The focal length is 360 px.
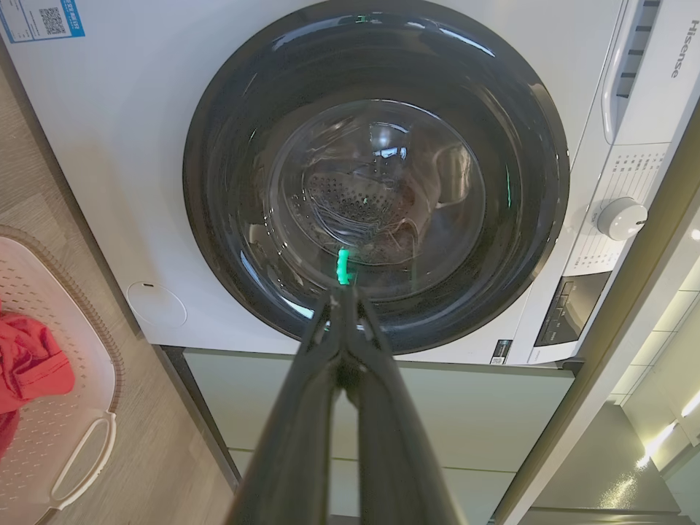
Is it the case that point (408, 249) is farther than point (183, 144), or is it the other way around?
point (408, 249)

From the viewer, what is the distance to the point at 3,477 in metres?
0.385

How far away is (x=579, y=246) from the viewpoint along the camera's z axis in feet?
1.524

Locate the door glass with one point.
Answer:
[375,196]

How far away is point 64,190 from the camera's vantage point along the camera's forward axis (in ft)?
1.739

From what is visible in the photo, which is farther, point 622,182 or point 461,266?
point 461,266

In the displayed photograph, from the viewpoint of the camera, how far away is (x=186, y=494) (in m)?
0.933

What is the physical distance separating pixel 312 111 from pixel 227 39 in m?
0.114

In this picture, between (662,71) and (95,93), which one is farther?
(95,93)

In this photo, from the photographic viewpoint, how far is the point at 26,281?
1.256 ft

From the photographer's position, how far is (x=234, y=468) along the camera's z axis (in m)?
1.071

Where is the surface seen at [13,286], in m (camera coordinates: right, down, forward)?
(-0.374, 0.027, 0.386)

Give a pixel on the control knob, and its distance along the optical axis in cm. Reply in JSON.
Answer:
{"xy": [621, 217], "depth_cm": 41.7}

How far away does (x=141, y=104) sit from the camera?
1.398 ft

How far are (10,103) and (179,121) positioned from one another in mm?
241

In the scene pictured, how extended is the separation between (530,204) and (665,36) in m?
0.199

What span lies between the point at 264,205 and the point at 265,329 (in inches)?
9.96

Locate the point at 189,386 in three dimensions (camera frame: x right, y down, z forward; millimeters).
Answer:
(-367, 283, 824)

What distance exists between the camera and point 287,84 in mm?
378
